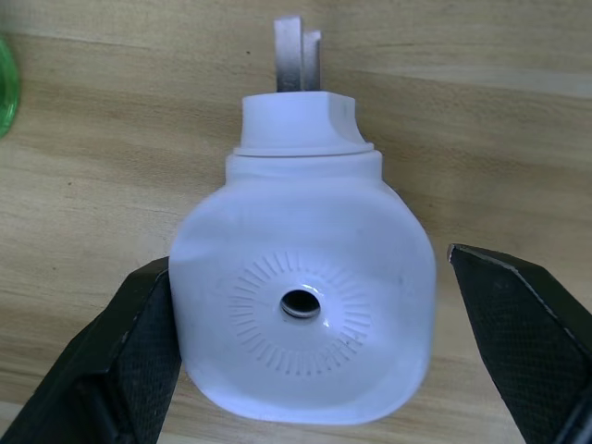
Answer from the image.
How much farther away does point (119, 153) sit than point (209, 332)? Answer in mm. Roughly is fine. Answer: roughly 31 mm
How far back from the lens is point (44, 63)? Answer in mm. Roughly is fine. Answer: roughly 103 mm
Find the distance between point (346, 44) and the camera. Answer in mm. Roughly is fine. Answer: roughly 96 mm
